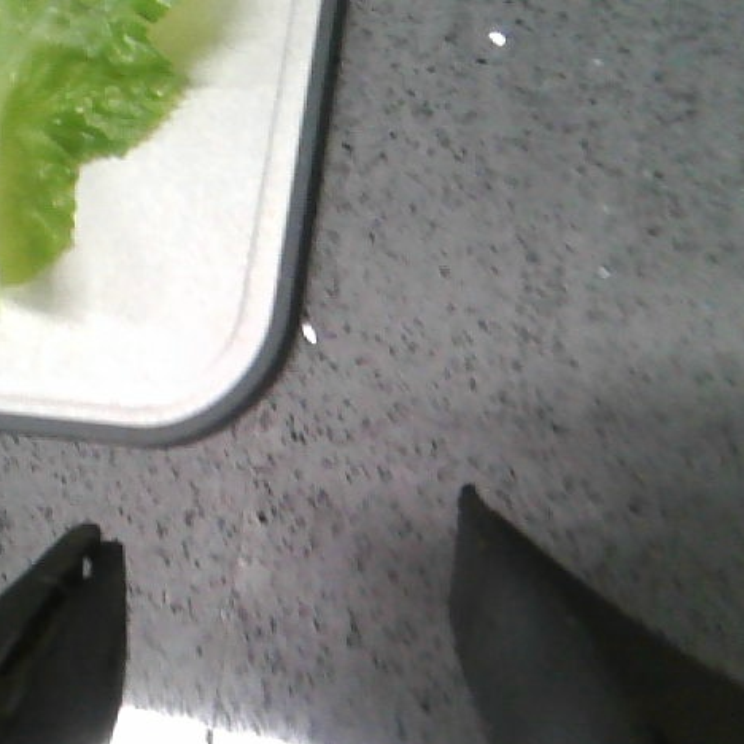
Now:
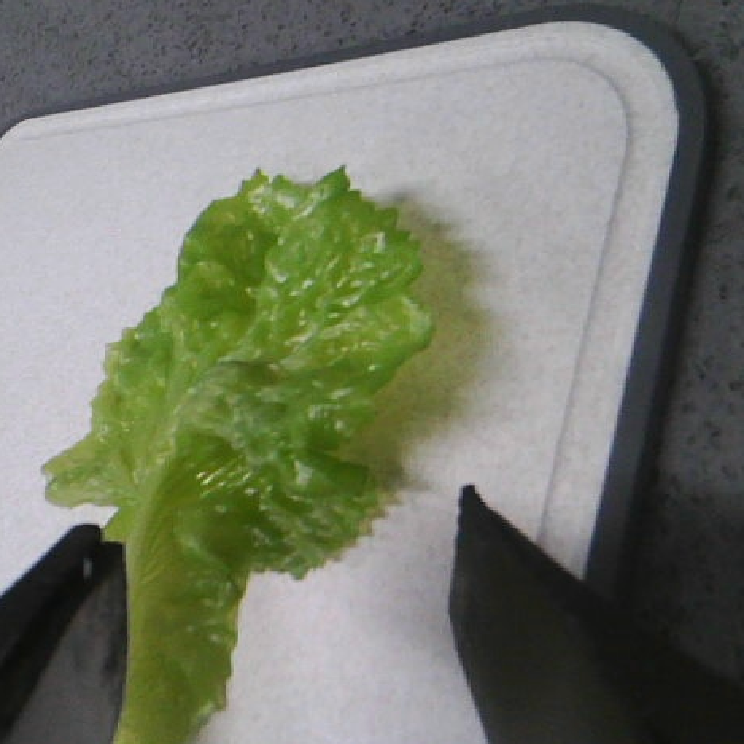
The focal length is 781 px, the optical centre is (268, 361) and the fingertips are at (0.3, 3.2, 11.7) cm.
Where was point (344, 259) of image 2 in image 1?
out of view
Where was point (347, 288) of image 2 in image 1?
out of view
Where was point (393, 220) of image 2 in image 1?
out of view
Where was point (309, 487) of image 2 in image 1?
[134, 61]
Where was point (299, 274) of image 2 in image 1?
out of view
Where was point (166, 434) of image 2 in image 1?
[4, 74]
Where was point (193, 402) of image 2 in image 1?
[36, 27]
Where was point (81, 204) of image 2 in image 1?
out of view
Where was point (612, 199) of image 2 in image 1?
out of view
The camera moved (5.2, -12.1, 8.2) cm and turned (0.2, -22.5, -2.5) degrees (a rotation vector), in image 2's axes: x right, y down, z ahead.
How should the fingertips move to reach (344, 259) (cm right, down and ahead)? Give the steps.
Same point in image 1: out of view, so can't triangulate
Estimated depth ≈ 17.9 cm
Right of the camera = (x − centre x) × depth ÷ focal length = (344 − 268) × 17.9 ÷ 781 = 1.7 cm
Down from the camera = (y − centre y) × depth ÷ focal length = (259 − 361) × 17.9 ÷ 781 = -2.3 cm
Offset = (right, down, depth) − fingertips = (1.7, -2.3, 17.9) − (0.3, 3.2, 11.7) = (1.4, -5.5, 6.2) cm
If I closed now, would that point be between the fingertips? no
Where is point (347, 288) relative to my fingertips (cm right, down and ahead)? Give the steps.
Same point in image 1: out of view, so can't triangulate
Estimated depth ≈ 17.6 cm
Right of the camera = (x − centre x) × depth ÷ focal length = (347 − 268) × 17.6 ÷ 781 = 1.8 cm
Down from the camera = (y − centre y) × depth ÷ focal length = (288 − 361) × 17.6 ÷ 781 = -1.6 cm
Offset = (right, down, depth) − fingertips = (1.8, -1.6, 17.6) − (0.3, 3.2, 11.7) = (1.5, -4.8, 5.9) cm
If I closed now, would that point be between the fingertips? no
